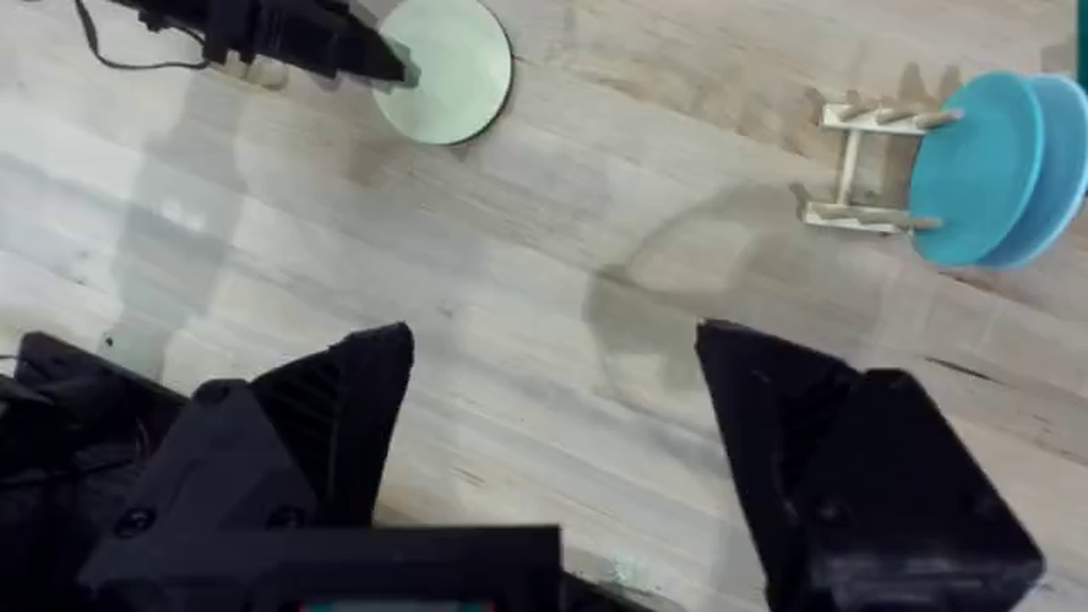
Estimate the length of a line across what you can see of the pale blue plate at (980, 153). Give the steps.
Actual span ≈ 11.0 cm
Edge pixels: (945, 264), (1008, 73)
Apparent span = √((1008 - 945)² + (264 - 73)²) = 201 px
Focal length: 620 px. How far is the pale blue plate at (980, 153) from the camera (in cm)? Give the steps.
Depth = focal length · actual span / apparent span = 620 · 11.0 / 201 = 33.9 cm
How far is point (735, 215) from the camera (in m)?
0.464
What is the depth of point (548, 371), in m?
0.505
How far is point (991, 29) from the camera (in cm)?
41.9
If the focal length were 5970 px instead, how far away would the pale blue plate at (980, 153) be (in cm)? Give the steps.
Depth = focal length · actual span / apparent span = 5970 · 11.0 / 201 = 326.7 cm
